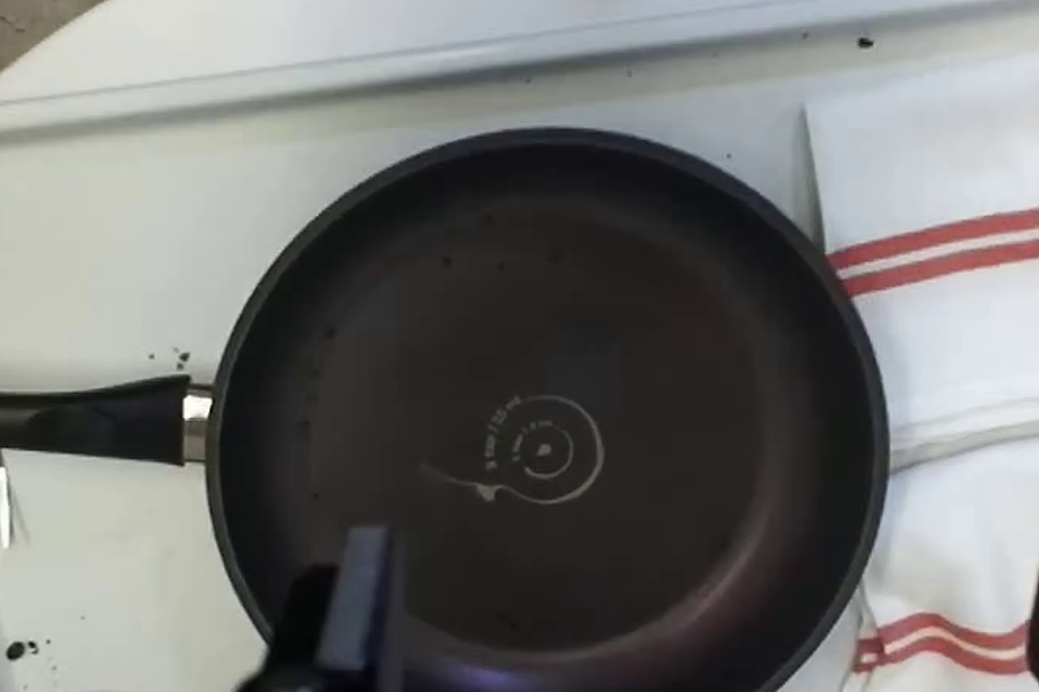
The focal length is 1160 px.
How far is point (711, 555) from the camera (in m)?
0.580
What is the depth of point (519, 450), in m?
0.566
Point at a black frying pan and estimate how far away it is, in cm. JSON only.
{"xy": [547, 374], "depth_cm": 55.7}
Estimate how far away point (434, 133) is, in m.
0.535
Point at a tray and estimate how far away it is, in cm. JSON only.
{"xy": [134, 193], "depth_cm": 53.8}
